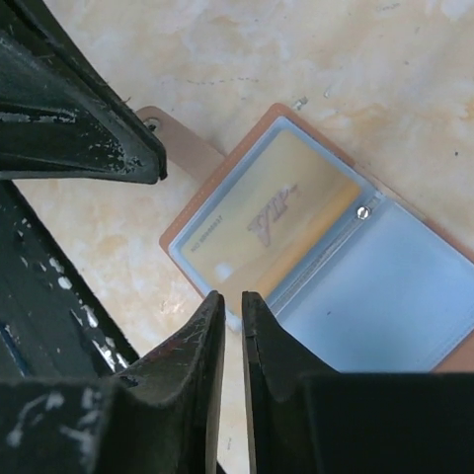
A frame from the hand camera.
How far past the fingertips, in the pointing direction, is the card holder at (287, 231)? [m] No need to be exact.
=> Roughly 0.06 m.
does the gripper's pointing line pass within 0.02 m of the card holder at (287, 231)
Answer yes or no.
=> No.
